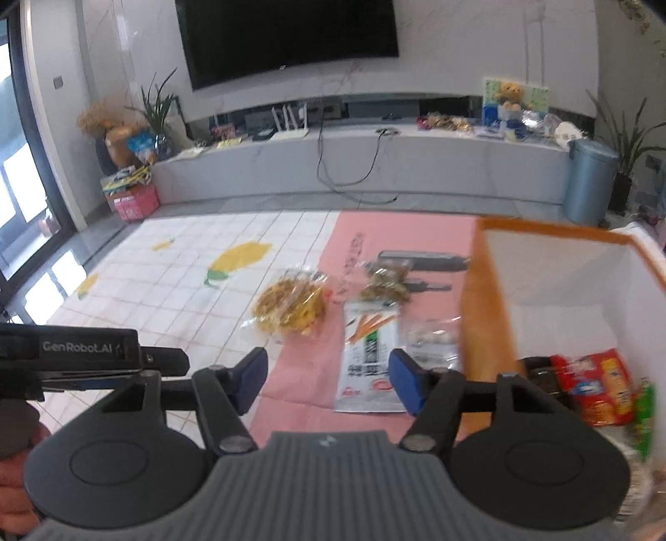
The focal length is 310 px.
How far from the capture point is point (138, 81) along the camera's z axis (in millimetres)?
1585

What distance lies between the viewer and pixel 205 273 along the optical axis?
18.36 inches

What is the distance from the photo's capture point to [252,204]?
164.5 cm

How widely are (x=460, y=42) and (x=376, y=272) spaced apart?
5.095 feet

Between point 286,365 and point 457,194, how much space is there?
1.42 m

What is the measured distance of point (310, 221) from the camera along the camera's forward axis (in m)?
0.55

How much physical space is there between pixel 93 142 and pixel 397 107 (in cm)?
253.3

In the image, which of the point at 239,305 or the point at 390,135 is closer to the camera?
the point at 239,305

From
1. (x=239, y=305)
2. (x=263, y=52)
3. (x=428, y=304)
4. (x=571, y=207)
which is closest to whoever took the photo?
(x=428, y=304)

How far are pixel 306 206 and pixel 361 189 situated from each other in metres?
0.30

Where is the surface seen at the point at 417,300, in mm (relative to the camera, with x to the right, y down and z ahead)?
(104, 22, 363)

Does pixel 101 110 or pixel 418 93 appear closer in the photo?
pixel 418 93

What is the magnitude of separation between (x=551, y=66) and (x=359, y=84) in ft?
3.60

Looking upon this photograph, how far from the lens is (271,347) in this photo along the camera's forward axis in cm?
33.7

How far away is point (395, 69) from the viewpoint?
4.359 ft

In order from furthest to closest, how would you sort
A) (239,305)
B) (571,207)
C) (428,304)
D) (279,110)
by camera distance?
(279,110) → (571,207) → (239,305) → (428,304)

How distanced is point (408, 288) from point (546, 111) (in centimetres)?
163.9

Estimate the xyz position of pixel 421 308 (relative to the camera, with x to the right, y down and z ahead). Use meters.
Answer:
(0.106, 0.031, 0.352)

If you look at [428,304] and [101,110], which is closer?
[428,304]

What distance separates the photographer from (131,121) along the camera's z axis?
1821mm

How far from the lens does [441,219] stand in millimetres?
500

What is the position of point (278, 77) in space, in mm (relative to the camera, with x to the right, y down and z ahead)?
(-298, -1166, 1481)

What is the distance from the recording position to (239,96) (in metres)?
1.60
